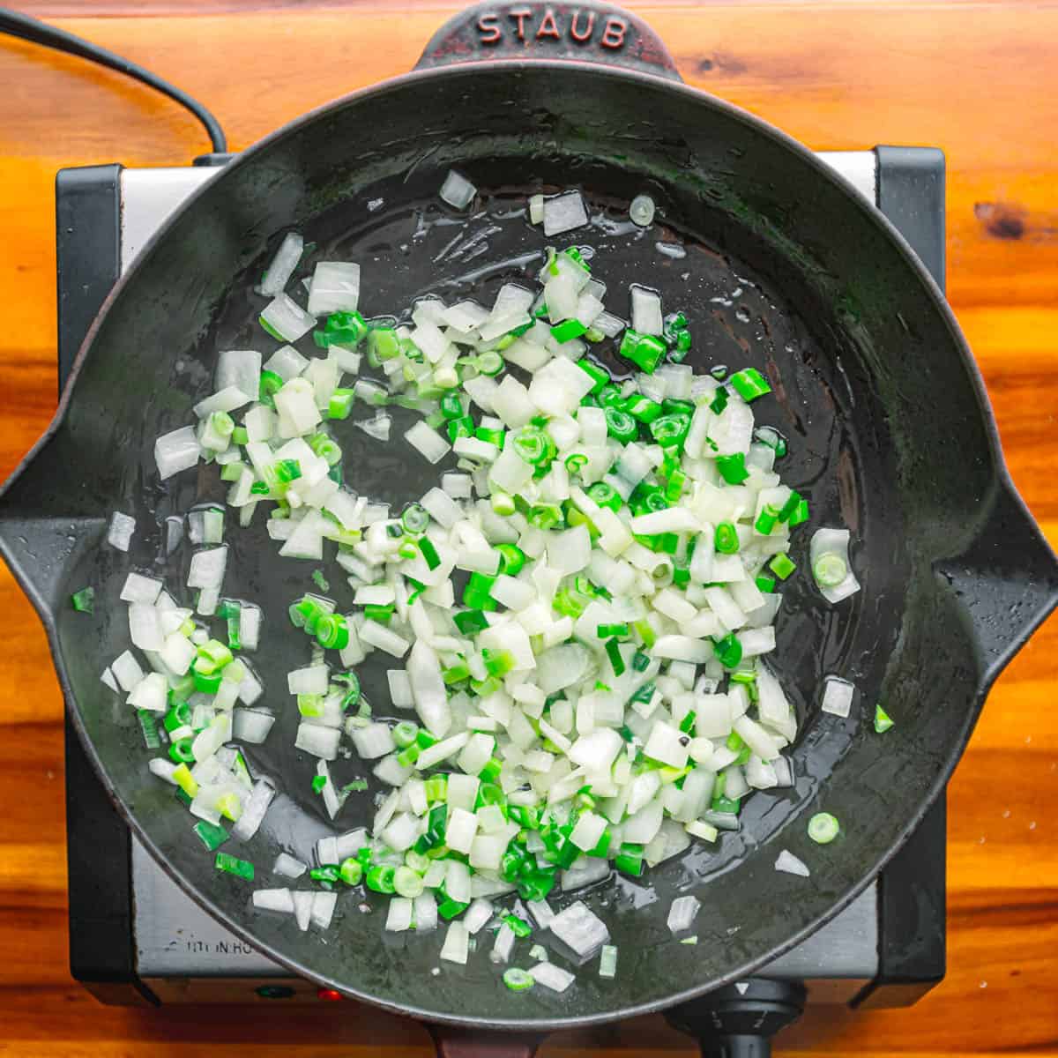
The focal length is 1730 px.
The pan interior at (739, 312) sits 20.6 in from the camera.
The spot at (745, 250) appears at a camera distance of 20.7 in.
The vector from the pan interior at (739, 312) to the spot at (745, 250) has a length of 0.8 in.
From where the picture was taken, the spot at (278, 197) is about 20.1 in away.
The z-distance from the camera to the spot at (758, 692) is 20.3 in.
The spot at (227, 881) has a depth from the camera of 19.9 in.
